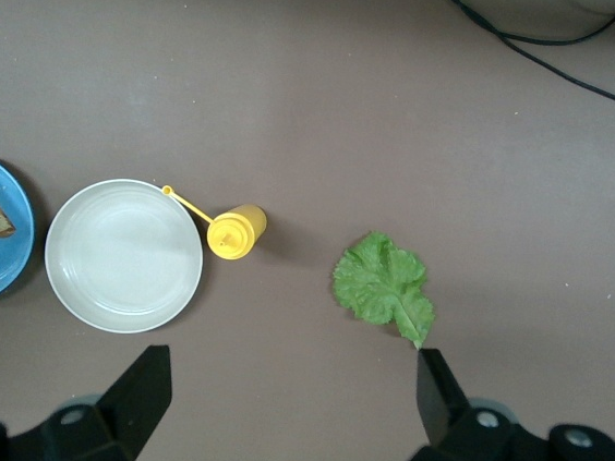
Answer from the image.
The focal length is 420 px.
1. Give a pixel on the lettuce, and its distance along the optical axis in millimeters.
(385,286), 565mm
